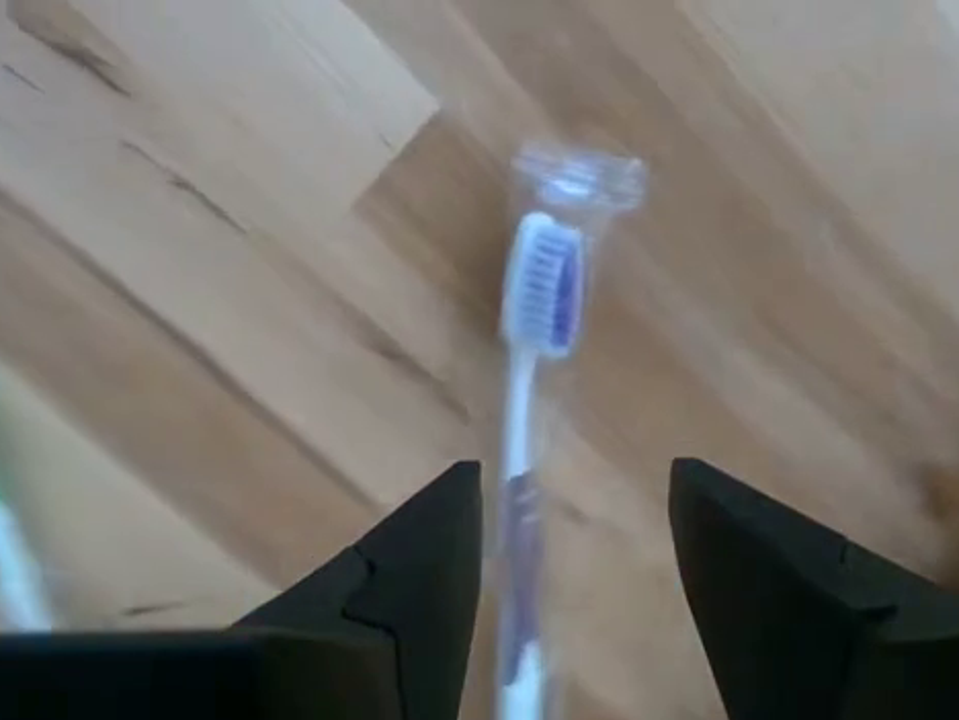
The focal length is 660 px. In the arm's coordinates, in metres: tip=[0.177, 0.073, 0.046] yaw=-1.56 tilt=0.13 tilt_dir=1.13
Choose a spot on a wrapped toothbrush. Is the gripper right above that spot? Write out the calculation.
Wrapped toothbrush: at (527, 390)
Where the gripper would land: (593, 362)
Error right in the image ≈ -0.017 m
Error up in the image ≈ -0.008 m
Image right, in the arm's axes = (cos(yaw), sin(yaw)) = (cos(-1.56), sin(-1.56)) = (0.011, -1.000)
Image up, in the arm's axes = (-sin(yaw), cos(yaw)) = (1.000, 0.011)
Move = error right × image right + error up × image up = -0.017 × (0.011, -1.000) + (-0.008) × (1.000, 0.011) = (-0.008, 0.017) m
Target = tip + move = (0.177, 0.073) + (-0.008, 0.017) = (0.169, 0.090) m
Distance to move = √((-0.008)² + 0.017²) = 0.019 m
Lined up (within 0.02 m)? 0.019 < 0.02, so yes
